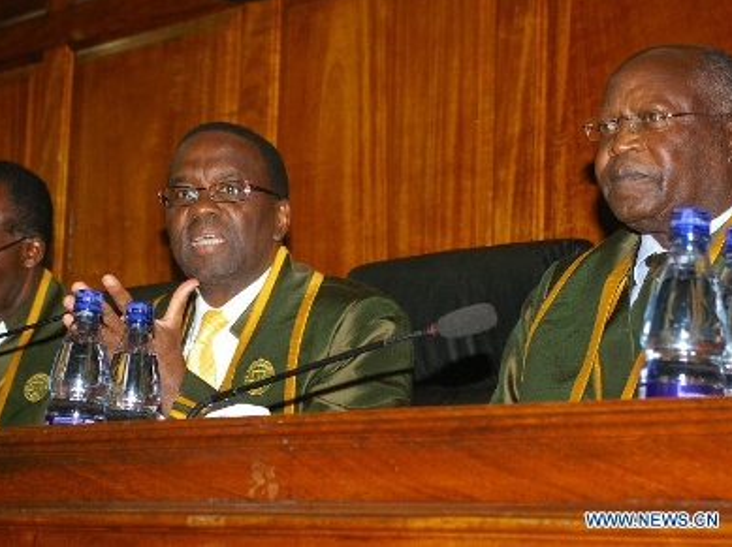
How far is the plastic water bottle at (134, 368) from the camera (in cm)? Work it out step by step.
Edge pixels: (130, 302), (135, 420)
Actual size ~ 19.2 cm
Size in the image = sqrt((135 - 130)**2 + (420 - 302)**2) = 118 px
Focal length ~ 1580 px
Distance from the camera = focal length * actual size / size in the image = 1580 * 19.2 / 118 = 257.1 cm
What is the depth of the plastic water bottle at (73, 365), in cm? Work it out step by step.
Edge pixels: (88, 288), (74, 424)
Actual size ~ 22.4 cm
Size in the image = sqrt((88 - 74)**2 + (424 - 288)**2) = 137 px
Distance from the camera = focal length * actual size / size in the image = 1580 * 22.4 / 137 = 258.3 cm
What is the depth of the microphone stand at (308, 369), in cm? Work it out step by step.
Edge pixels: (193, 409), (436, 326)
Actual size ~ 36.3 cm
Size in the image = sqrt((436 - 193)**2 + (409 - 326)**2) = 257 px
Distance from the camera = focal length * actual size / size in the image = 1580 * 36.3 / 257 = 223.2 cm
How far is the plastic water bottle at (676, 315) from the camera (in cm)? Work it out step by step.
Edge pixels: (689, 207), (679, 397)
Actual size ~ 24.0 cm
Size in the image = sqrt((689 - 679)**2 + (397 - 207)**2) = 190 px
Distance from the camera = focal length * actual size / size in the image = 1580 * 24.0 / 190 = 199.6 cm
